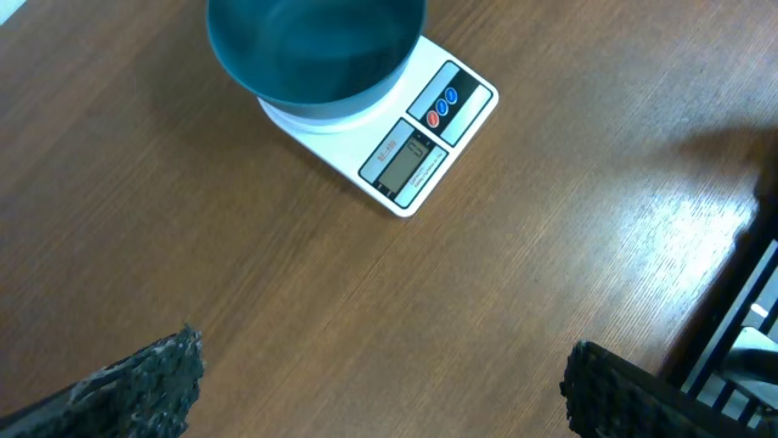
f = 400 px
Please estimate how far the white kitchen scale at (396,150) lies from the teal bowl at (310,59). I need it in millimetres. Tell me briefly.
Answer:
About 115 millimeters, straight-line.
